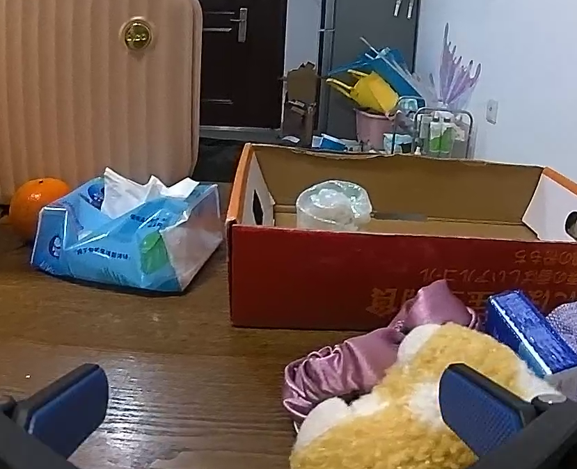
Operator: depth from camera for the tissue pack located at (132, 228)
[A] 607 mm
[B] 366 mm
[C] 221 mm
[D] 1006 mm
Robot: [B] 366 mm
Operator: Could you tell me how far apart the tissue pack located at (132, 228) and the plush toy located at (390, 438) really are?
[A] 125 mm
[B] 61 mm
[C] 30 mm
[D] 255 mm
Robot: [D] 255 mm
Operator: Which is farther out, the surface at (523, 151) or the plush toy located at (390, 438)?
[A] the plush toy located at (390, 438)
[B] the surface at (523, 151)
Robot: [B] the surface at (523, 151)
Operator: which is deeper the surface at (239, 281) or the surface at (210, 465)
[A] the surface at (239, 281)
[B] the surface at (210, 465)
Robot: [A] the surface at (239, 281)
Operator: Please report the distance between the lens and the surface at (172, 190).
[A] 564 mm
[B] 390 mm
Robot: [B] 390 mm
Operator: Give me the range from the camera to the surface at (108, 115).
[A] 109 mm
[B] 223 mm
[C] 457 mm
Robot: [C] 457 mm
